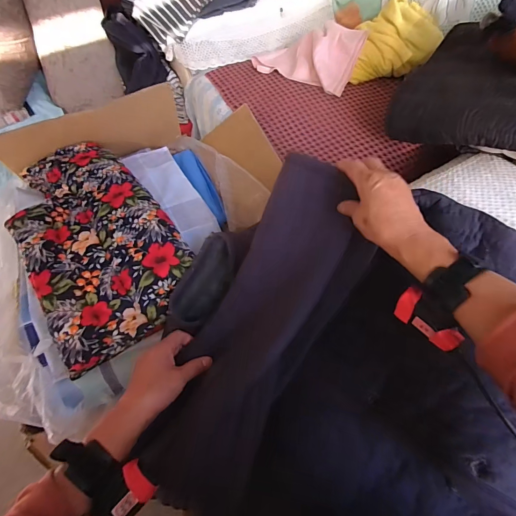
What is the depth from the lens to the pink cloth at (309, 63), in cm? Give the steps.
Edges: (252, 58), (346, 86)
True span parallel to the image plane ~ 25.4 cm
Span in the image = sqrt((346 - 252)**2 + (86 - 58)**2) = 98 px
Focal length ~ 340 px
Depth = focal length * true span / span in the image = 340 * 25.4 / 98 = 88.1 cm
